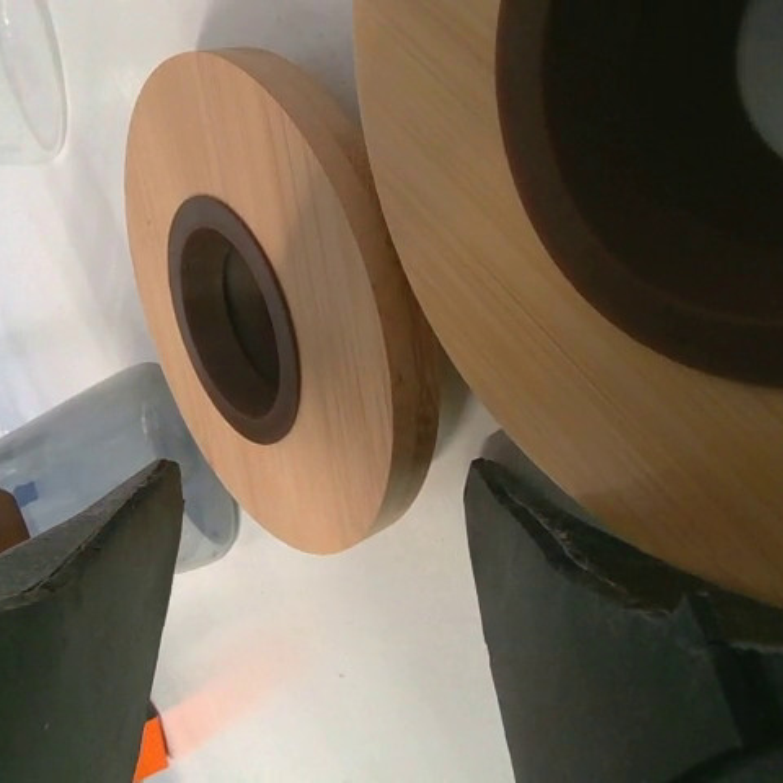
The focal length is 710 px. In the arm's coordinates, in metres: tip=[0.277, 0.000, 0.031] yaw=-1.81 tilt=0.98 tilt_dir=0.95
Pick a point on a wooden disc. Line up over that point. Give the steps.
Wooden disc: pixel (304, 362)
Spot straight below the gripper: (331, 468)
Offset right in the image ~ -0.010 m
Offset up in the image ~ 0.021 m
Image right, in the arm's axes = (cos(yaw), sin(yaw)) = (cos(-1.81), sin(-1.81)) = (-0.237, -0.972)
Image up, in the arm's axes = (-sin(yaw), cos(yaw)) = (0.972, -0.237)
Move = offset right * image right + offset up * image up = -0.010 * (-0.237, -0.972) + 0.021 * (0.972, -0.237) = (0.023, 0.005) m
Target = tip + move = (0.277, 0.000) + (0.023, 0.005) = (0.300, 0.005) m
Length of the move = sqrt(0.023**2 + 0.005**2) = 0.024 m
Lined up to begin with (within 0.02 m)? 0.024 >= 0.02, so no
